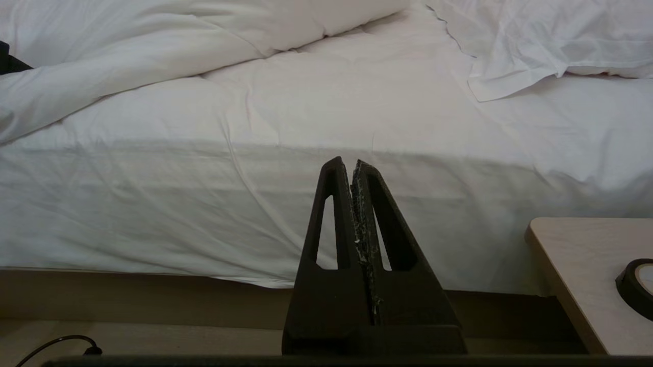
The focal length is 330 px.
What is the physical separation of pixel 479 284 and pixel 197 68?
0.52 m

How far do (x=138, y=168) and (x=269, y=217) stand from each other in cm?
17.9

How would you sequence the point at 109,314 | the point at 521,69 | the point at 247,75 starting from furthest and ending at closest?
the point at 109,314, the point at 247,75, the point at 521,69

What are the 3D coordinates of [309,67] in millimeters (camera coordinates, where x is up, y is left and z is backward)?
(191, 30, -535)

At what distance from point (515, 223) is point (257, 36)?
0.48 metres

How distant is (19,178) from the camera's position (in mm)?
446

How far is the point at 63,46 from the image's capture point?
0.46m

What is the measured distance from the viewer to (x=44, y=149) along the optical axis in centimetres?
42.7

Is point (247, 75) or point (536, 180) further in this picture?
point (247, 75)

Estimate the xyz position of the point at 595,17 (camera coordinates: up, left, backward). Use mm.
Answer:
(207, -328, -406)

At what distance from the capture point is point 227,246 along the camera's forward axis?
1.538 feet

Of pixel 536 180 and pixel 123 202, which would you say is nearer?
pixel 536 180

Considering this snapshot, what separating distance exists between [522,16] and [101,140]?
0.57m

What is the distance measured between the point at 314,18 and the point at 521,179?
44.4 cm

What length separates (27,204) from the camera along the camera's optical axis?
0.47 metres

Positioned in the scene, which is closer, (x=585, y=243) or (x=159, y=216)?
(x=585, y=243)

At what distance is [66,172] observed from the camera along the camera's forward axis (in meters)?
0.44

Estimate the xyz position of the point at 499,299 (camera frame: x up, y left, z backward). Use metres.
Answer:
(-0.177, -0.265, -0.511)

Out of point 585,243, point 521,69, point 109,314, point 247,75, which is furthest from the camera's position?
point 109,314

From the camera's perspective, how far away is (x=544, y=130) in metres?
0.39

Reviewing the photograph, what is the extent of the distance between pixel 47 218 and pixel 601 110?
2.481 feet

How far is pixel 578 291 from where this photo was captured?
30.4 centimetres

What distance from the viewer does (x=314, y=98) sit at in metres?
0.45
